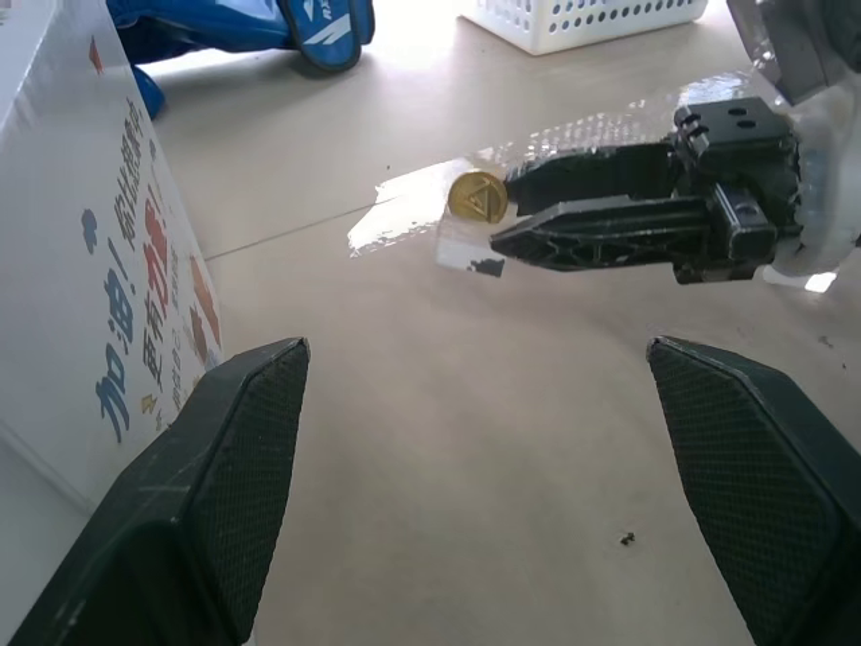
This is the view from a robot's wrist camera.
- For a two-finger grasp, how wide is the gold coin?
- ~2.5 cm
